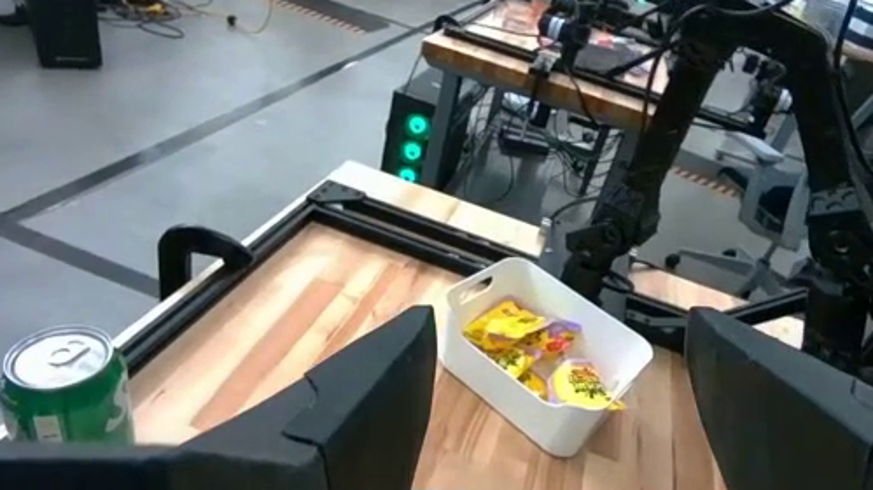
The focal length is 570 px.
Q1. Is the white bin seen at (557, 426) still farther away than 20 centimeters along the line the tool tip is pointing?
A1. Yes

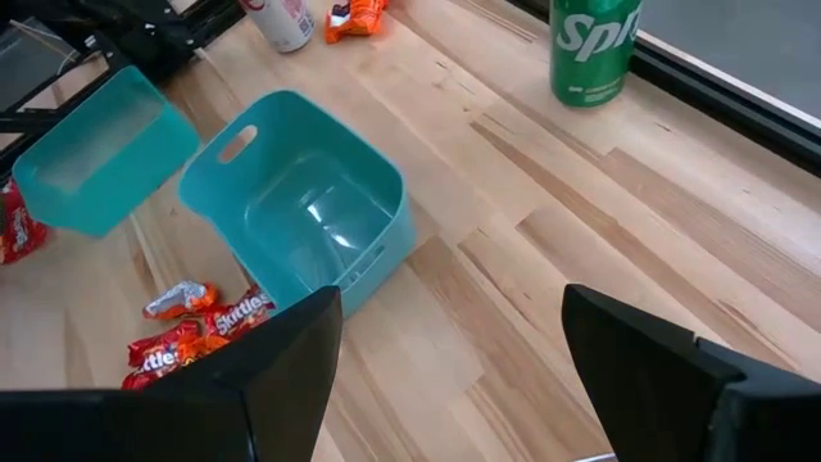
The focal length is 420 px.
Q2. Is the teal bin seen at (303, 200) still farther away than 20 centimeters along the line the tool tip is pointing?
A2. Yes

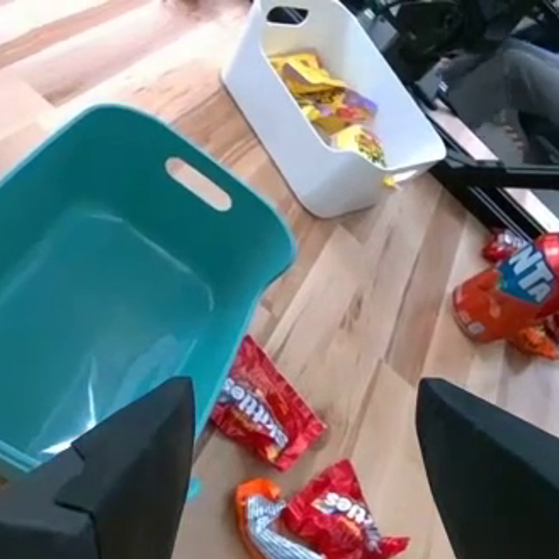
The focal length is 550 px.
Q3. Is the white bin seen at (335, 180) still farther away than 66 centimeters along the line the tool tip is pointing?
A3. No

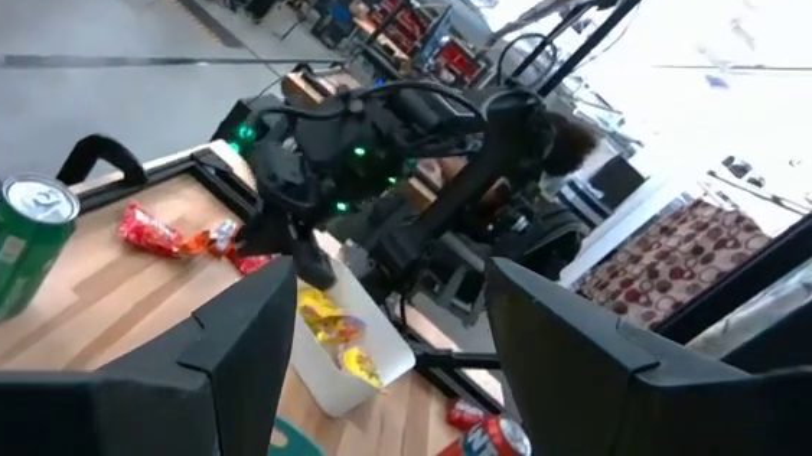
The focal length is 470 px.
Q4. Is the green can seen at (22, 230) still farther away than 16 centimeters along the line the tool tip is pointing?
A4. Yes

